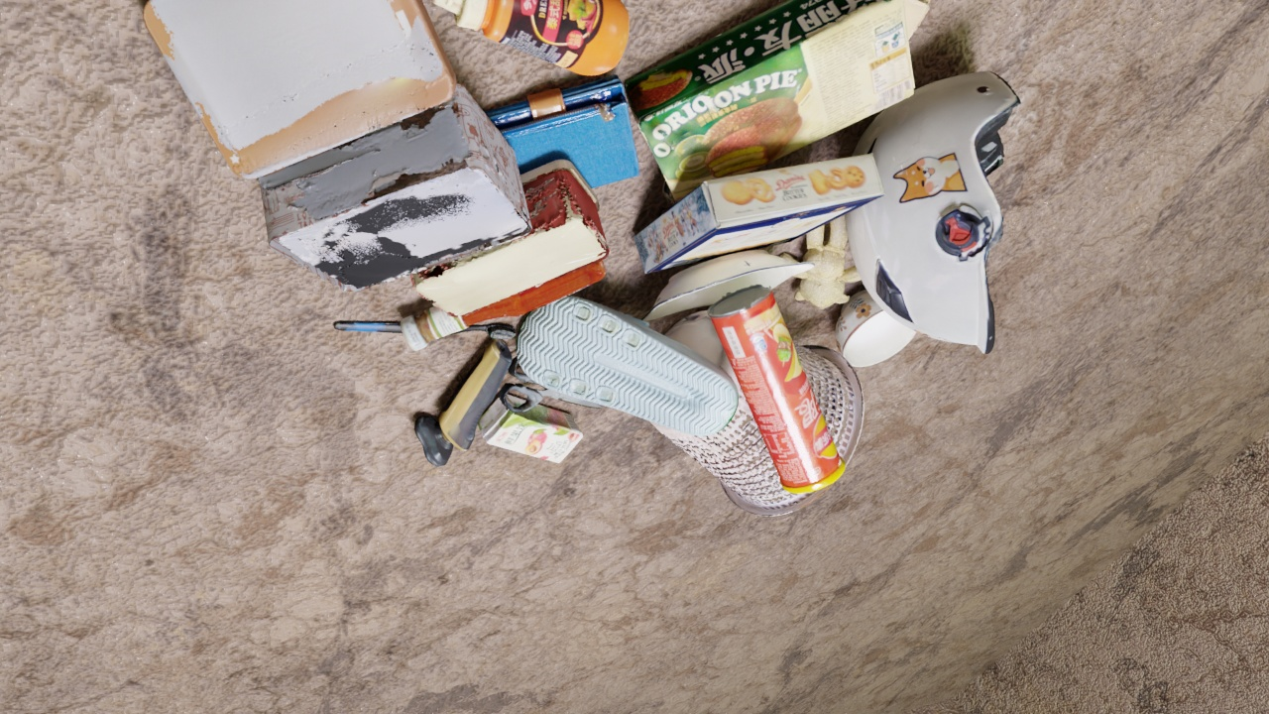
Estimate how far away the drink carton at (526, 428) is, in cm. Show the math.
Edges: (483, 415), (579, 442)
Actual size across the view ≈ 11.9 cm
Size in the image = √((579 - 483)² + (442 - 415)²) = 100 px
Focal length ≈ 910 px
Distance from the camera = focal length × actual size / size in the image = 910 × 11.9 / 100 = 108.3 cm
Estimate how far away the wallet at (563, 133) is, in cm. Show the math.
Edges: (487, 114), (623, 85)
Actual size across the view ≈ 12.3 cm
Size in the image = √((623 - 487)² + (114 - 85)²) = 139 px
Distance from the camera = focal length × actual size / size in the image = 910 × 12.3 / 139 = 80.5 cm
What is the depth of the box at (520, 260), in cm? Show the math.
Edges: (433, 305), (577, 169)
Actual size across the view ≈ 17.6 cm
Size in the image = √((577 - 433)² + (305 - 169)²) = 198 px
Distance from the camera = focal length × actual size / size in the image = 910 × 17.6 / 198 = 80.9 cm
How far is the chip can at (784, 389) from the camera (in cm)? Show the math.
Edges: (737, 291), (821, 489)
Actual size across the view ≈ 22.3 cm
Size in the image = √((821 - 737)² + (489 - 291)²) = 215 px
Distance from the camera = focal length × actual size / size in the image = 910 × 22.3 / 215 = 94.4 cm
